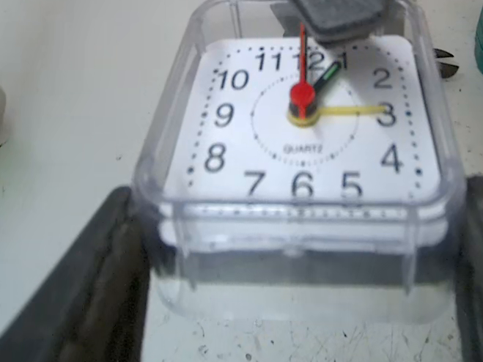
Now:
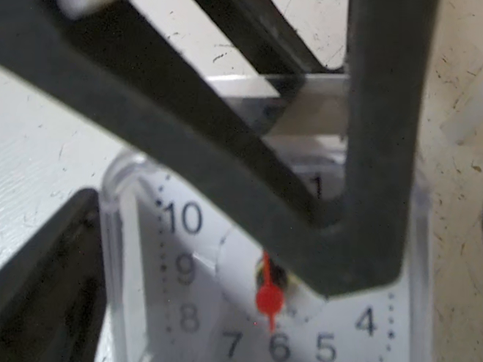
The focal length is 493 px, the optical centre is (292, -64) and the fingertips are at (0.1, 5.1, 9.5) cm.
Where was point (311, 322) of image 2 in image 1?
[336, 158]
